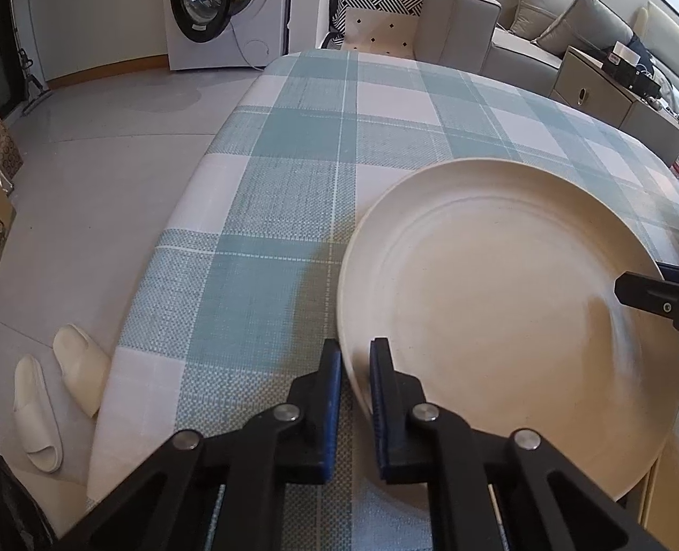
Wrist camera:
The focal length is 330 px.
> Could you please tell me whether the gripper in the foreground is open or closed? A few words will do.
Slightly open
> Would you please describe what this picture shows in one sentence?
A black gripper reaches over the rim of a large cream plate on a table with a blue-green and white checked cloth, in a room with a front-loading washing machine, a sofa and a pair of slippers on the floor.
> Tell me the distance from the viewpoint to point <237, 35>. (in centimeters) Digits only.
114.6
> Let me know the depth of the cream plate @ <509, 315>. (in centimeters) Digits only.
15.2
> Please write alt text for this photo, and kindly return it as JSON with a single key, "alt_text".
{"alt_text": "A black robotic gripper at the edge of a round cream plate on a checked tablecloth, with slippers on the floor and a sofa in the background."}
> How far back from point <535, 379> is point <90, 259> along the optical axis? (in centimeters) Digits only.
56.0
